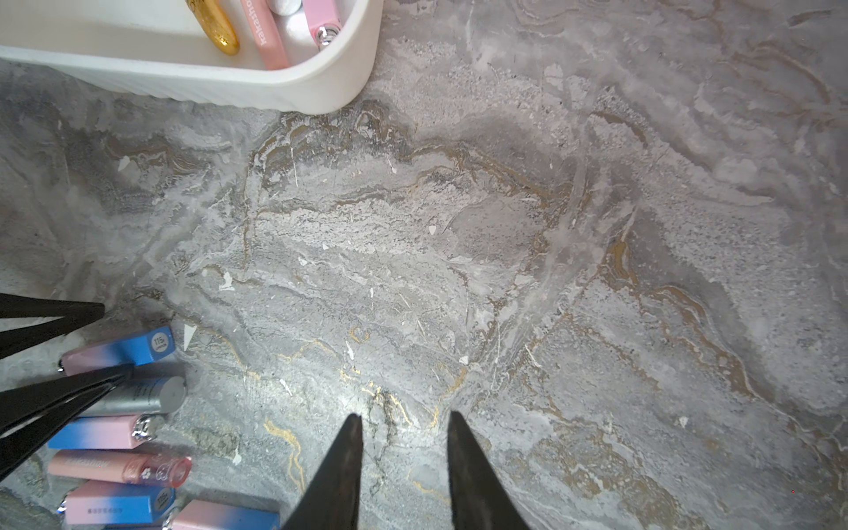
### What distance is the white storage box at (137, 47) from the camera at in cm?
22.3

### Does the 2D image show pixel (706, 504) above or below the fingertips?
Below.

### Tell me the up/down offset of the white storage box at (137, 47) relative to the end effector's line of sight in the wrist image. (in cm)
up: 12.3

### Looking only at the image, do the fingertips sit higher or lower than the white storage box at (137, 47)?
Lower.

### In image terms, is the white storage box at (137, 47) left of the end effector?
Yes.

